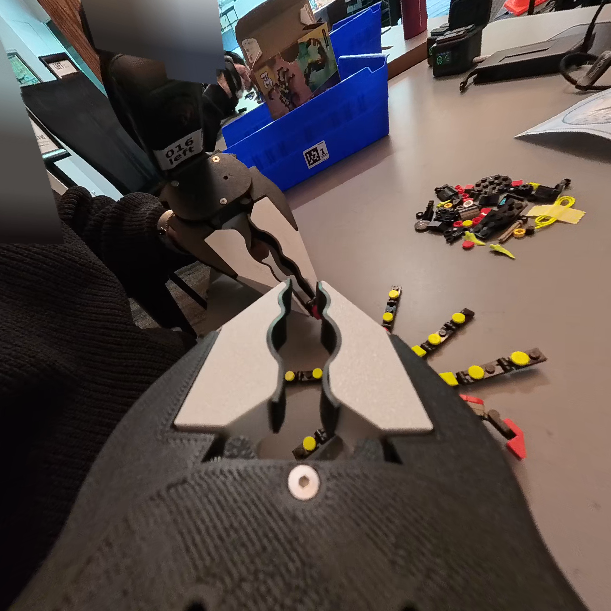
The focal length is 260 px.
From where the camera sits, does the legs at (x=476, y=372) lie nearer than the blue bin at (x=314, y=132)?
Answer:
Yes.
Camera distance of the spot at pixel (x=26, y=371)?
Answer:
16.3 cm.
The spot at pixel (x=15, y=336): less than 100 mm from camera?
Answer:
No.
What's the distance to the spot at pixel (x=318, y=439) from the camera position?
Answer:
16.8 cm.
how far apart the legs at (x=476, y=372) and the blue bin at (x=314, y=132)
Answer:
41.6 cm.
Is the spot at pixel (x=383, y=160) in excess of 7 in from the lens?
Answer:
Yes.
